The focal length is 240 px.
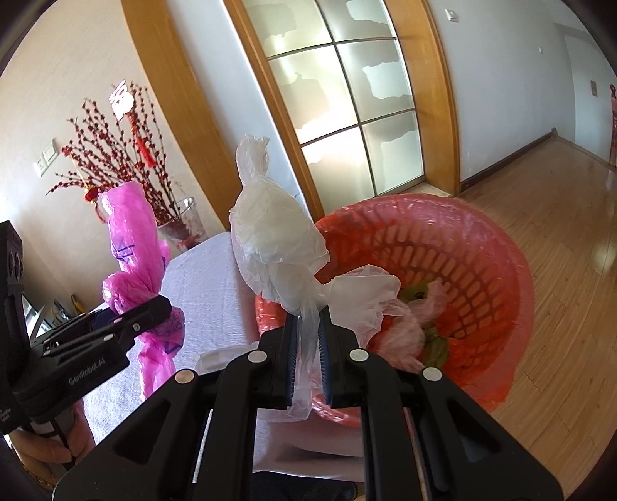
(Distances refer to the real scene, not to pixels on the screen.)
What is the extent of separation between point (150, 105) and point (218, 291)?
78.9 cm

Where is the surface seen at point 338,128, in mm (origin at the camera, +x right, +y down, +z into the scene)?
(167, -669, 1182)

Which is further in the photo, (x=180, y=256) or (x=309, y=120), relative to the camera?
(x=309, y=120)

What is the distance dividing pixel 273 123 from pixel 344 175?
65.6cm

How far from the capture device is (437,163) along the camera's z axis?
133.9 cm

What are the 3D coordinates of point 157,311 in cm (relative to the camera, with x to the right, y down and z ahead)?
(-10.6, 4.3, 13.9)

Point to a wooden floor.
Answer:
[571,239]

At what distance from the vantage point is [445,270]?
317 mm

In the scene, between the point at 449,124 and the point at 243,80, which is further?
the point at 449,124

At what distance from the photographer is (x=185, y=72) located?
568 millimetres

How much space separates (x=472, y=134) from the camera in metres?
1.140

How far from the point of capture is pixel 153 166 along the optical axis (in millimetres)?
337

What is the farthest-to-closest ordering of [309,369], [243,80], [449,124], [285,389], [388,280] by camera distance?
1. [449,124]
2. [243,80]
3. [388,280]
4. [309,369]
5. [285,389]

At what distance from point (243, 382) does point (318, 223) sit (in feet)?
0.873

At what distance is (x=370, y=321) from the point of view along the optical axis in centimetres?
12.6

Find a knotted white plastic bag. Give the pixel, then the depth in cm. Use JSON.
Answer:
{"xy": [270, 239], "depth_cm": 10.6}

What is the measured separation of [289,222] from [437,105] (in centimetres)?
146.8

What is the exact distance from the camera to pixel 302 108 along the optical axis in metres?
1.061

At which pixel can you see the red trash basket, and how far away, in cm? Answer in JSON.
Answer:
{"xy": [482, 247], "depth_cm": 22.8}

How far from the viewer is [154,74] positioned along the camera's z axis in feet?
1.727

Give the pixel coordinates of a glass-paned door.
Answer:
(347, 108)
